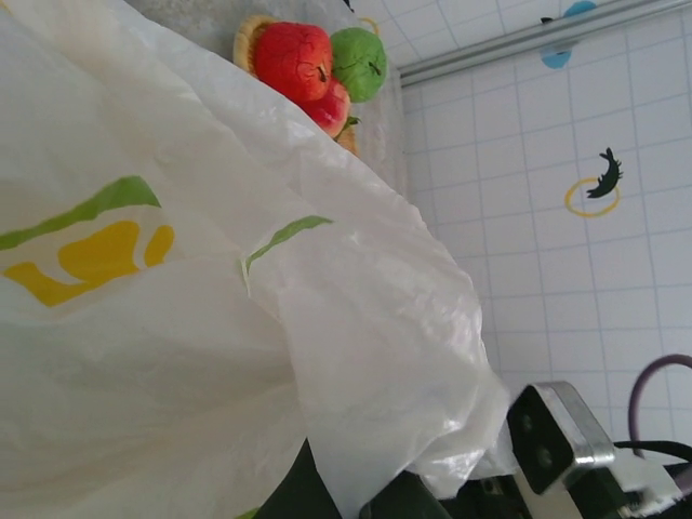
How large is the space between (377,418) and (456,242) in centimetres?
74.5

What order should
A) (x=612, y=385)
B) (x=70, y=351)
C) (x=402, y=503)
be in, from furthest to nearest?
(x=612, y=385) > (x=70, y=351) > (x=402, y=503)

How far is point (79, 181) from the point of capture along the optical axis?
0.213 meters

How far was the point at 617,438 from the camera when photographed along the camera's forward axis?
0.687 m

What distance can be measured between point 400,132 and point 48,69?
1.989 ft

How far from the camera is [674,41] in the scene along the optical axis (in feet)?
2.161

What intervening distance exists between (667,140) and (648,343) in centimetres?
32.3

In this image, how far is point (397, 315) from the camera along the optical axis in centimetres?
10.9

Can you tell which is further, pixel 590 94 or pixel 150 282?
pixel 590 94

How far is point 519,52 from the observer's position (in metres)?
0.738

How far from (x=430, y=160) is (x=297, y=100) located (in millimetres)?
519

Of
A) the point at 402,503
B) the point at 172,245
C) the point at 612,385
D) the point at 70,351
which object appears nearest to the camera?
the point at 402,503

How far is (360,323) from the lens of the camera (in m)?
0.106

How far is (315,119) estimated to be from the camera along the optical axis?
38.4 centimetres

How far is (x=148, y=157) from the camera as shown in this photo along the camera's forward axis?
0.752 feet

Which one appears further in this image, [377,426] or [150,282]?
[150,282]

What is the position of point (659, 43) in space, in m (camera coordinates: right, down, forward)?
(0.500, -0.346, 0.667)

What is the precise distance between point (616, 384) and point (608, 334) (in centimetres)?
8.2

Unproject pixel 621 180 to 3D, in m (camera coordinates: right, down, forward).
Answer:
(0.454, -0.134, 0.688)

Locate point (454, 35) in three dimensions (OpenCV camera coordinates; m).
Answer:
(0.191, -0.393, 0.730)

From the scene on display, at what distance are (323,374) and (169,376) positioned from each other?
0.467 ft

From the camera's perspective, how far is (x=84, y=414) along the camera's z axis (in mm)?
189

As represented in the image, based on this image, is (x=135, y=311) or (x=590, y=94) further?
(x=590, y=94)
